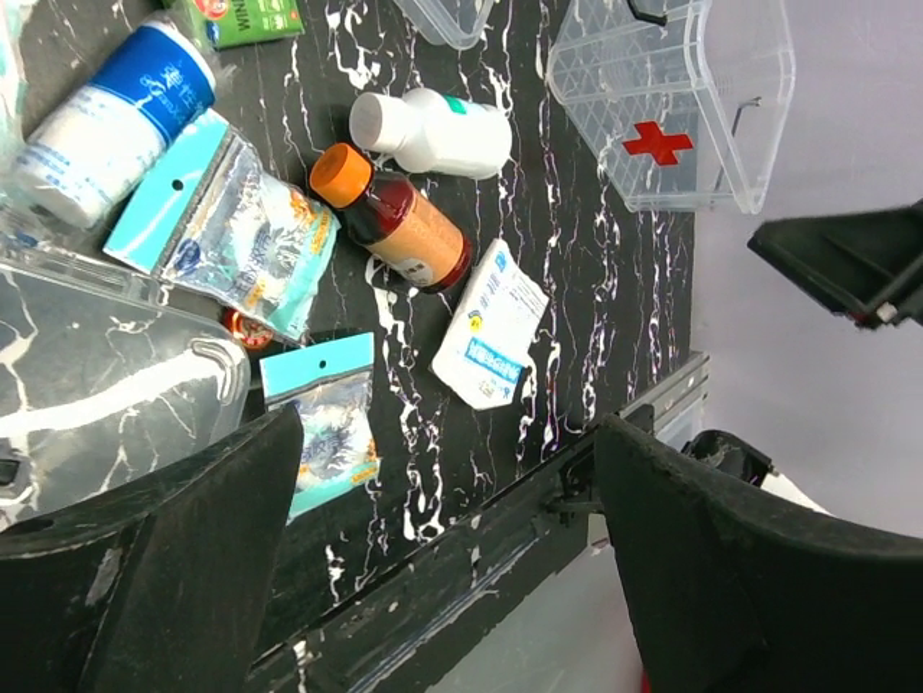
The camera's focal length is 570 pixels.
1. How far sideways must you move the gripper to be aligned with the teal packet at (325,376)? (in millimeters) Leave out the unit. Use signs: + is right.
-68
2. Determine whether the gripper is lined up with the white bottle at (437,133) to a tolerance of 16 millimeters. True or false?
False
3. The white bottle at (437,133): still ahead of the fingertips after they advance 400 millimeters in the direction they face? True or false?
False
4. Is the teal packet at (325,376) beyond where the jaws end up after a 200 millimeters advance along their pointing direction? True or false?
False
